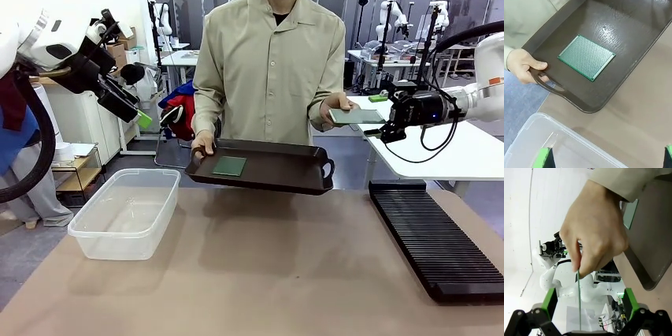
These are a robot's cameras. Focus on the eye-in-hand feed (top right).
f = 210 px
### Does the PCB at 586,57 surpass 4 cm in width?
Yes.

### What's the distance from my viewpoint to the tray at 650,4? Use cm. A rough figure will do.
49 cm.

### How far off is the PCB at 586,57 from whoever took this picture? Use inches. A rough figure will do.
19 in.

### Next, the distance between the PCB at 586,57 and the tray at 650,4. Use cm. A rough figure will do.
21 cm.

